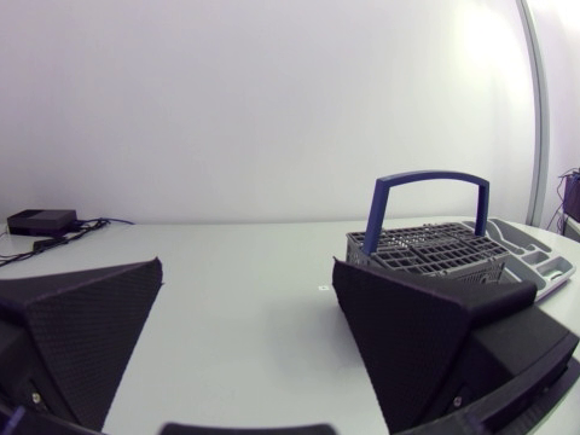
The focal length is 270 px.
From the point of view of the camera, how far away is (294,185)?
80.3 cm

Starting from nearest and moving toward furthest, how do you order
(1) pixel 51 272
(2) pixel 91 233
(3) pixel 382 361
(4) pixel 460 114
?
(3) pixel 382 361, (1) pixel 51 272, (2) pixel 91 233, (4) pixel 460 114

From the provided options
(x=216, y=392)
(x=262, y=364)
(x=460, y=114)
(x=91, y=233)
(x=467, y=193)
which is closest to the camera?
(x=216, y=392)

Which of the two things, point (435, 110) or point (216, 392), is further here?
point (435, 110)

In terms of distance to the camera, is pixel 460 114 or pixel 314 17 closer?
pixel 314 17

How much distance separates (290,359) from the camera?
302 millimetres

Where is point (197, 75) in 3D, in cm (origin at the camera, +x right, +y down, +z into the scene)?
(-24.8, -39.6, 65.7)

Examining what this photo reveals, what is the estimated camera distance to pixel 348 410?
22.6cm

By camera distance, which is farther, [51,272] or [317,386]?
[51,272]

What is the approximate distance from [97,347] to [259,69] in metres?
0.772

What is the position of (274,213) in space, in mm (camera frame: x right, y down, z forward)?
(-45, -13, 818)

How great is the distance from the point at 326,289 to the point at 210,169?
48.0 cm

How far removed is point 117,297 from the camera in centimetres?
7.1

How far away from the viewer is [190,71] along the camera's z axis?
65.0 centimetres

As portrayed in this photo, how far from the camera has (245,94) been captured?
2.296ft

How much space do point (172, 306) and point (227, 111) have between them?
21.33 inches

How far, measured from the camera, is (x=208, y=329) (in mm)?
343

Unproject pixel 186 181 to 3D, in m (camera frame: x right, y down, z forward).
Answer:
(-0.295, -0.101, 0.742)

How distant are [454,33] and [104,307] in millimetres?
1228

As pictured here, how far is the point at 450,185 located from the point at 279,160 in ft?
2.166

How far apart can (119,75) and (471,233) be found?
93.1 cm

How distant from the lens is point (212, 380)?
0.257 m

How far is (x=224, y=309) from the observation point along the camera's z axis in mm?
390
